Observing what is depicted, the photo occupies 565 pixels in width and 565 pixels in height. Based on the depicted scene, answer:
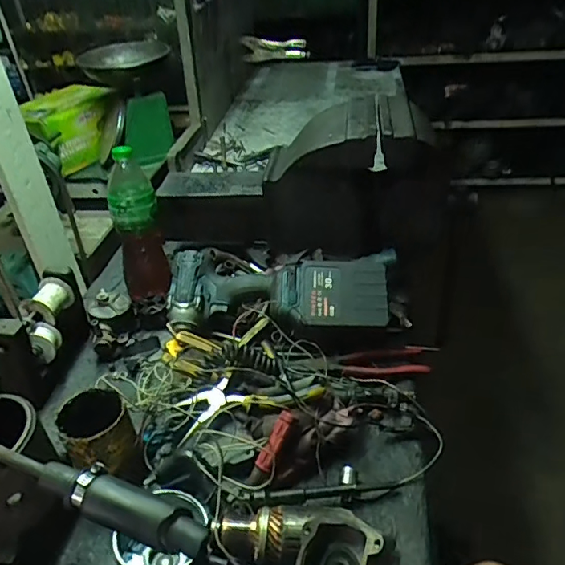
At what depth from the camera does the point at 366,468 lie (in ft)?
2.01

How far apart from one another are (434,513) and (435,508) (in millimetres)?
20

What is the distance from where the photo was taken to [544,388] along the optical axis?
181.8 centimetres

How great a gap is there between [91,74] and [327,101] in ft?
2.54

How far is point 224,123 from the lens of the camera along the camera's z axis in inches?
63.73

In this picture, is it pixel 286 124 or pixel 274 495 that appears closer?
pixel 274 495

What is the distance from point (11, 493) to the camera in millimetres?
385

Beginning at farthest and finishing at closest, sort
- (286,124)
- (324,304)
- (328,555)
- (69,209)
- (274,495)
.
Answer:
1. (286,124)
2. (69,209)
3. (324,304)
4. (274,495)
5. (328,555)

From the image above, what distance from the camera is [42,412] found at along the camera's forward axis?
71.9 cm

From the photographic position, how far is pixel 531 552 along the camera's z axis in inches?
58.29

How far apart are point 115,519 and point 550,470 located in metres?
1.83

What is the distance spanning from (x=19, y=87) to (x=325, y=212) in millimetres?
1582

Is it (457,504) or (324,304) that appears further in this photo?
(457,504)

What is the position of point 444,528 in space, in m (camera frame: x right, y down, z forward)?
(0.496, 0.755, 1.526)

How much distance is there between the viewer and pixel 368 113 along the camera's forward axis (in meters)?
0.82

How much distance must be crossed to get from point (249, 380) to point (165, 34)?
1416 millimetres

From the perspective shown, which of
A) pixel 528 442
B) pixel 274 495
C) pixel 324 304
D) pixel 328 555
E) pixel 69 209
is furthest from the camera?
pixel 528 442

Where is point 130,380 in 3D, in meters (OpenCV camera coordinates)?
(-0.228, 0.147, 0.744)

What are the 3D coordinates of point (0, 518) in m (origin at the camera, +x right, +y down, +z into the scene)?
(-0.219, 0.183, 0.385)

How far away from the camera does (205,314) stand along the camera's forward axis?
2.480 ft

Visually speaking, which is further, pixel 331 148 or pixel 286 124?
pixel 286 124

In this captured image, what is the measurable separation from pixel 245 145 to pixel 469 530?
1.35m

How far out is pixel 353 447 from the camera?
24.69 inches
